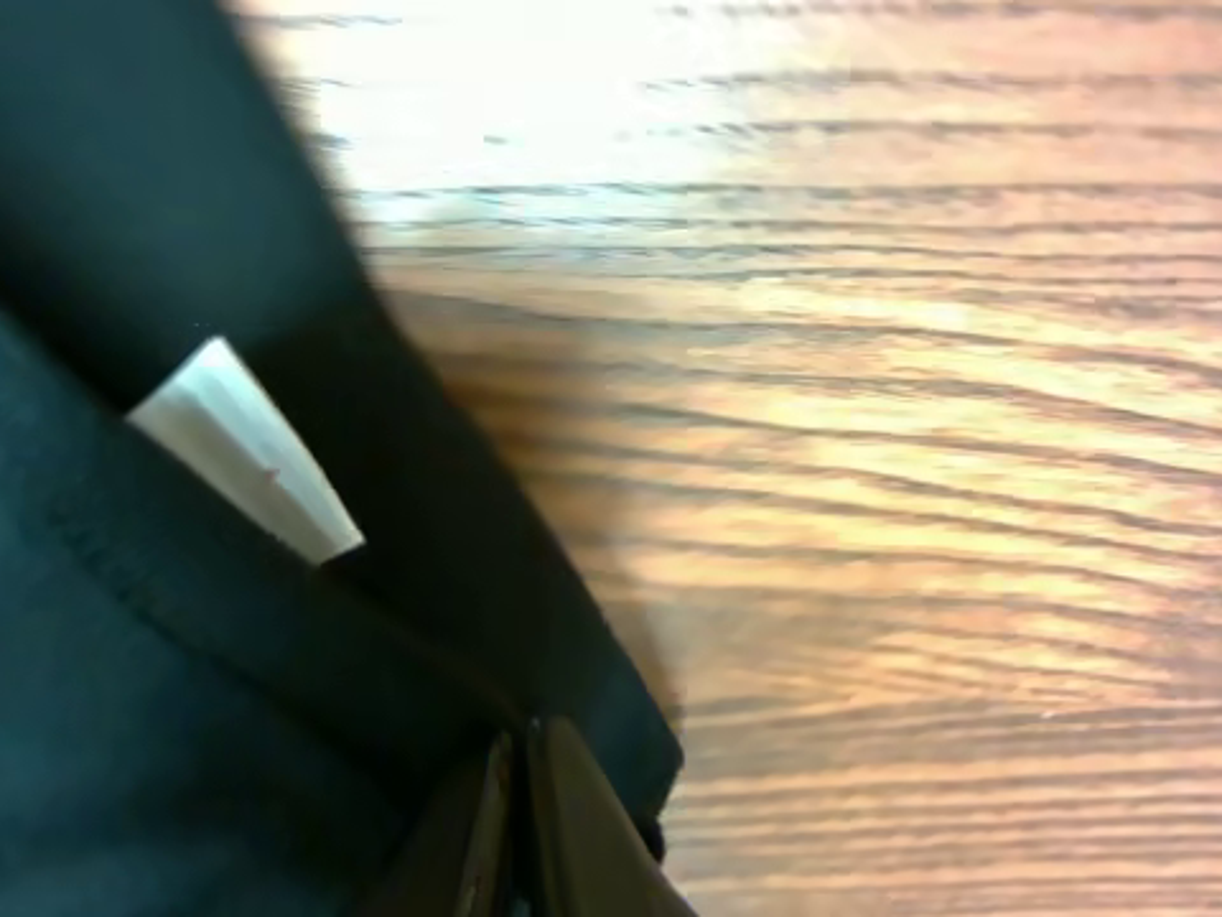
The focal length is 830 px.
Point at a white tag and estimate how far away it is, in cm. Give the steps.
Location: (210, 416)
Opposite edges: (171, 374), (340, 551)
Span in the image = sqrt((340 - 171)^2 + (551 - 374)^2) = 245 px
Actual span: about 3.8 cm
Depth = focal length * actual span / span in the image = 830 * 3.8 / 245 = 12.9 cm
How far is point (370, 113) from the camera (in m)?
0.128
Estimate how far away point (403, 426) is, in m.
0.133
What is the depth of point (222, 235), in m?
0.127
